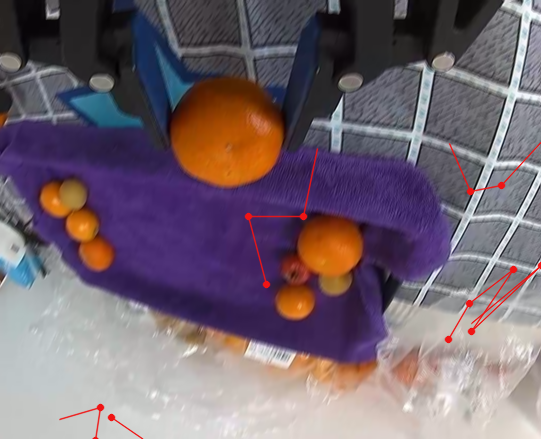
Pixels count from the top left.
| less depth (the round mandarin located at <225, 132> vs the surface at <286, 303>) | round mandarin located at <225, 132> |
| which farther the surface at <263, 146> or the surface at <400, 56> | surface at <263, 146> |
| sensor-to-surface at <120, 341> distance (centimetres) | 38.4 |
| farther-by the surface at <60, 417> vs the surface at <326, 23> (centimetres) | 29.9 |
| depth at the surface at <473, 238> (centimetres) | 17.7 |
